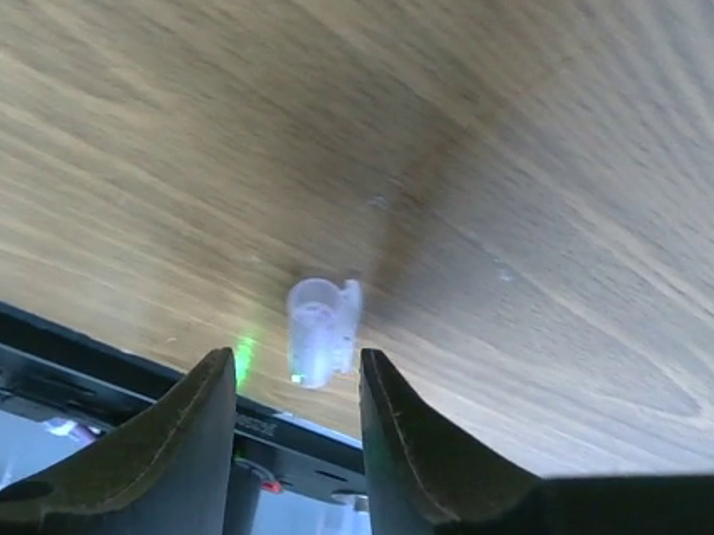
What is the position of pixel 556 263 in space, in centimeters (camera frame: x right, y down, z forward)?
(3.5, -0.1, 11.8)

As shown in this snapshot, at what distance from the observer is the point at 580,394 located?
0.559ft

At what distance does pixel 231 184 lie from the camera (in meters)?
0.112

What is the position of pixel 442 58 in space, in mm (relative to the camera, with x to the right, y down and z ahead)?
(10, -25, 81)

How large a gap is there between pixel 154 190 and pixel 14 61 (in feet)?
0.105

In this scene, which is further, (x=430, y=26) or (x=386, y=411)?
(x=386, y=411)

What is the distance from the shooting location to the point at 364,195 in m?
0.109

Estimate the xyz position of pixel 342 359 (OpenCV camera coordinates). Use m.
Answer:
(-0.004, 0.022, 0.158)

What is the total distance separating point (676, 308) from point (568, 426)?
7.8cm

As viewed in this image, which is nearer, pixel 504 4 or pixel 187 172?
pixel 504 4

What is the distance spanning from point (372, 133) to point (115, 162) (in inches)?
1.82

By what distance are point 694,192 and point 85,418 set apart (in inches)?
8.76

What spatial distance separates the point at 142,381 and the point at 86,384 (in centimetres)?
2.1

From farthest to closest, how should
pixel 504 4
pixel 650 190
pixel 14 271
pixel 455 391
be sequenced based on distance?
pixel 455 391 > pixel 14 271 > pixel 650 190 > pixel 504 4

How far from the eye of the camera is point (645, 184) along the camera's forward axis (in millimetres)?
96

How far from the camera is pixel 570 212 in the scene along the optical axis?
104 mm

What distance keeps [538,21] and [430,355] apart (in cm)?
10.2

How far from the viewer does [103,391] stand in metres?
0.222

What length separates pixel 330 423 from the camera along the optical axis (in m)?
0.232

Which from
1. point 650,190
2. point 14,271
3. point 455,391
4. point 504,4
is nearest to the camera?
point 504,4

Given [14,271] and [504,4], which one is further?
[14,271]

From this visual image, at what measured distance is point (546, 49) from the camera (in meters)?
0.078

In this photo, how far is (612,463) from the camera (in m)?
0.220
